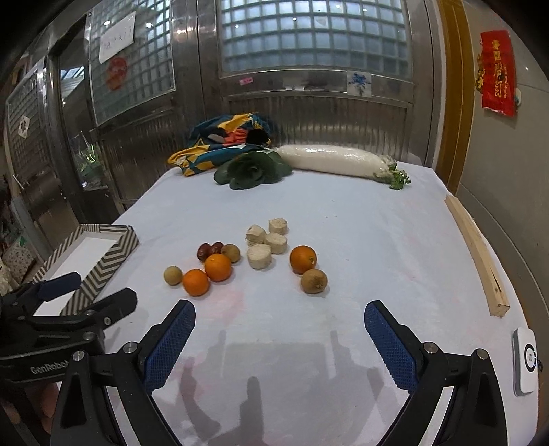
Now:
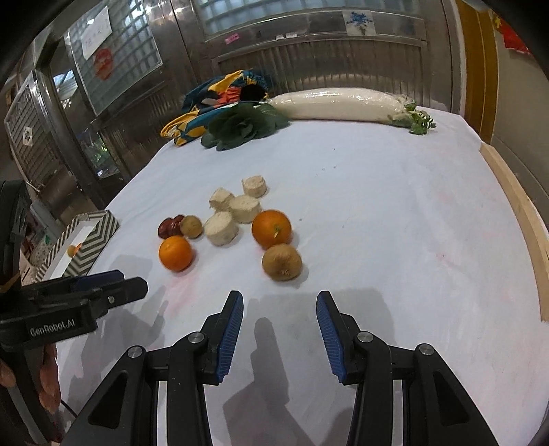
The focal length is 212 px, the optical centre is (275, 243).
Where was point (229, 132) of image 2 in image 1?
[241, 173]
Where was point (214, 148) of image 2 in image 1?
[227, 186]
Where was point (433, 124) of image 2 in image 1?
[409, 180]
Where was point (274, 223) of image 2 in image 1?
[308, 254]
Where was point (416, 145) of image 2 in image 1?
[393, 199]
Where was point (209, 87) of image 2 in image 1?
[219, 125]
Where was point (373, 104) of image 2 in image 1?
[362, 163]
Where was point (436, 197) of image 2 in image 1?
[407, 239]
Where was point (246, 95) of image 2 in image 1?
[251, 138]
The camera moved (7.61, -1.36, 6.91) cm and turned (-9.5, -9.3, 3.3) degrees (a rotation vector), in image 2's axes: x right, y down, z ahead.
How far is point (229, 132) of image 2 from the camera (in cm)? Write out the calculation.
In image 1: (241, 173)
Lens distortion: too large to triangulate
Estimated depth: about 36.7 cm
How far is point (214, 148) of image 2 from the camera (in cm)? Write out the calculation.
In image 1: (227, 186)
Lens distortion: too large to triangulate
Estimated depth: about 38.8 cm
